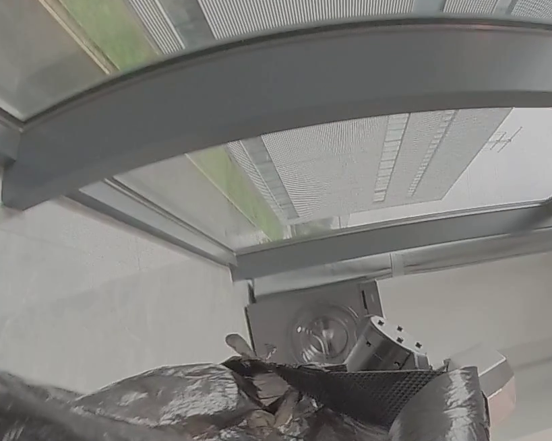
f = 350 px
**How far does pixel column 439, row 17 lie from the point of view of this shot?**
568 mm

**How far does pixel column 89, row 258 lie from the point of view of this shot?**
900 mm

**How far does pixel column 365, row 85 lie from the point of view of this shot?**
560 mm

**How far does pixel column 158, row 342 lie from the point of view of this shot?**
1113 mm

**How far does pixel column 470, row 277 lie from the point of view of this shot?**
2208 mm

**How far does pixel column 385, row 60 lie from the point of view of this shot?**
567 mm

